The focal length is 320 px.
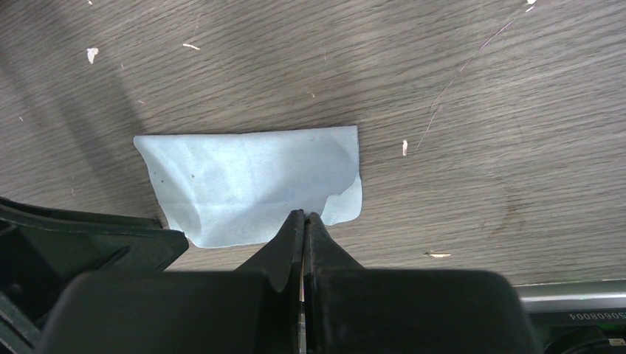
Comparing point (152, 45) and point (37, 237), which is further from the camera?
point (152, 45)

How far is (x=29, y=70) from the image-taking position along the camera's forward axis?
0.647ft

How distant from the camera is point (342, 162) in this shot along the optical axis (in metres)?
0.17

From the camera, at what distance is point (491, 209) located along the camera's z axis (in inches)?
6.56

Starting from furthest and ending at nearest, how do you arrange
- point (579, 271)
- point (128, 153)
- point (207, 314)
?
point (128, 153) → point (579, 271) → point (207, 314)

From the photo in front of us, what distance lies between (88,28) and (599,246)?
0.30 m

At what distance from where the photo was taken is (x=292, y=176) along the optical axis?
18.3 cm

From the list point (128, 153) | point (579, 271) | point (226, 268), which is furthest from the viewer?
point (226, 268)

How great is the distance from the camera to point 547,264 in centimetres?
17.2

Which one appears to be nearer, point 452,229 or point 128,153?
point 452,229

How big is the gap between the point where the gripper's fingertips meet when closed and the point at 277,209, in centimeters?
5.0

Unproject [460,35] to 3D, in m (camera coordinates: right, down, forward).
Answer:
(0.066, -0.064, 0.139)

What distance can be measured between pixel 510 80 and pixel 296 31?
0.10 m

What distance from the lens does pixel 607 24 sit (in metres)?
0.13

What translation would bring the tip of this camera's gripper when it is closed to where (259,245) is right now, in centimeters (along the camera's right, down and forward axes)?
(-3.0, 2.5, 6.3)

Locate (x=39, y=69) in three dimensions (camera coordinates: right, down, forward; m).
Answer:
(-0.167, -0.069, 0.196)

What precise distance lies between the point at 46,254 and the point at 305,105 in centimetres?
14.0

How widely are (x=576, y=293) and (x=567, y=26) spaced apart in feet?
0.46

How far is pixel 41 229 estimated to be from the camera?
140 mm

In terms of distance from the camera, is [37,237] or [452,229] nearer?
[37,237]

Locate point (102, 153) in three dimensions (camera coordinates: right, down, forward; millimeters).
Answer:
(-137, -18, 211)

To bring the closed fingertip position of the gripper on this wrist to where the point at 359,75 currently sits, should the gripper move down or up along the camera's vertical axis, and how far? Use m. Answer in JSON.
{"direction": "up", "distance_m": 0.069}

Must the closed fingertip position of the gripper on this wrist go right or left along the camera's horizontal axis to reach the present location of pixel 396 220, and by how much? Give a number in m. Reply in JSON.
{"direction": "right", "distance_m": 0.053}

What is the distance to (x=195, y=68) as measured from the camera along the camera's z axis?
17.2 centimetres

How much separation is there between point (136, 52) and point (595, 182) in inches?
9.62

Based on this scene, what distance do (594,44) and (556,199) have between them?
0.233 feet

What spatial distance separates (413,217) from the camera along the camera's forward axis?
17.9 cm
